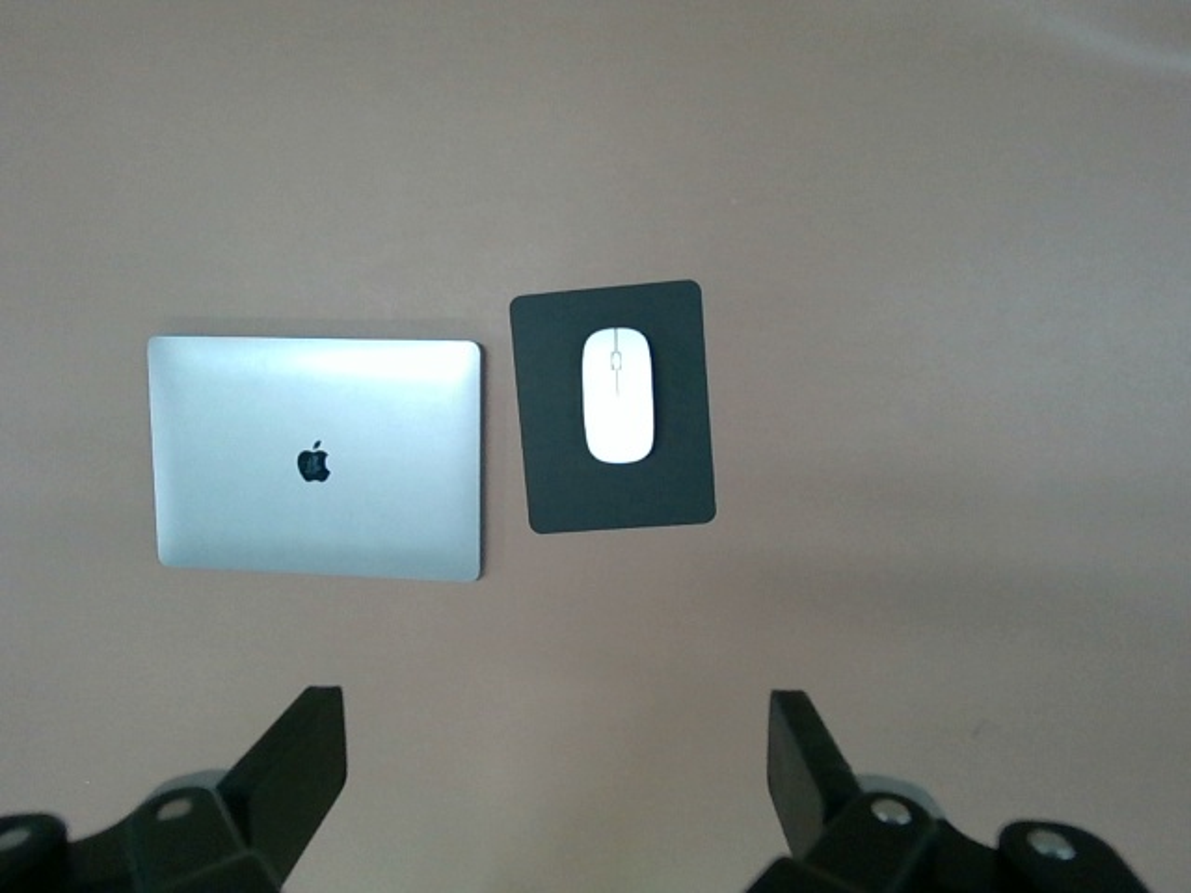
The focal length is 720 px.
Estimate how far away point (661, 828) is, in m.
0.666
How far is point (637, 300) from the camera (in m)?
0.615
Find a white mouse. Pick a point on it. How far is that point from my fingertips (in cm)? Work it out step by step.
Where the fingertips would meet: pixel (556, 727), depth ≈ 16.4 cm
White mouse: pixel (618, 367), depth ≈ 60.9 cm
Ahead = object depth - fingertip depth = 60.9 - 16.4 = 44.5 cm
Right of the fingertips ≈ 2.5 cm
Down from the fingertips ≈ -13.6 cm
Total distance = √(ahead² + right² + down²) = √(44.5² + 2.5² + (-13.6)²) = 46.6 cm
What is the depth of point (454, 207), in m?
0.617
